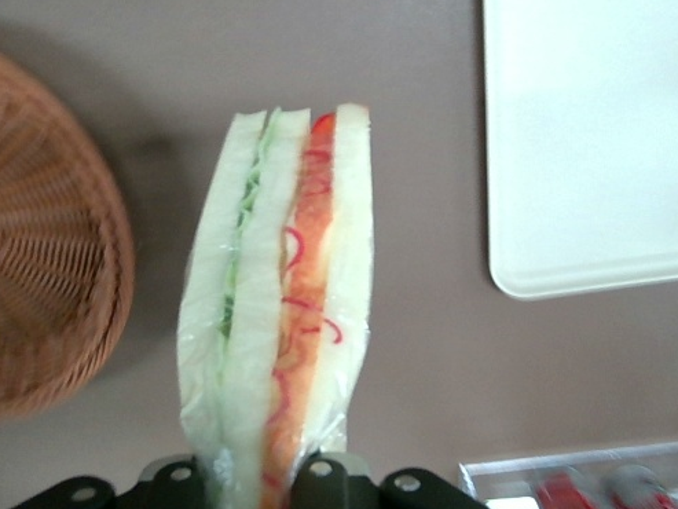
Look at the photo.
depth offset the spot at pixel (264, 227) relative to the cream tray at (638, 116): -249 millimeters
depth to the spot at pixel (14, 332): 436 millimeters
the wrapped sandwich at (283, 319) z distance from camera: 138 millimeters
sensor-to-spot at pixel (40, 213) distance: 397 millimeters
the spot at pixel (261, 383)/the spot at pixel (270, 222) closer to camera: the spot at pixel (261, 383)
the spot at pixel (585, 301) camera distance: 462 millimeters
